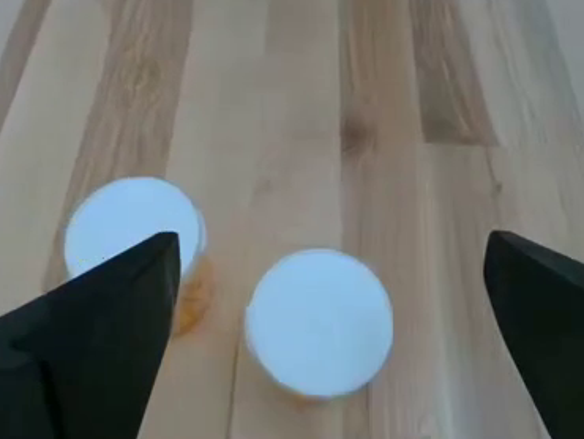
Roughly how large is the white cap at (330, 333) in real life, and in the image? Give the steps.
Physical span ≈ 4.5 cm
Endpoints: (268, 271), (373, 376)
Apparent span = √((373 - 268)² + (376 - 271)²) = 148 px
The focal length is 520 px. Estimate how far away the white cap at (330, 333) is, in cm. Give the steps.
Depth = focal length × physical span / apparent span = 520 × 4.5 / 148 = 15.8 cm
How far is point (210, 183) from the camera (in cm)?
25.6
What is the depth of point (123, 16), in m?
0.31
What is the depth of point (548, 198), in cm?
25.5
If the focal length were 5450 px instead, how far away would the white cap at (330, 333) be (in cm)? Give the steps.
Depth = focal length × physical span / apparent span = 5450 × 4.5 / 148 = 165.7 cm
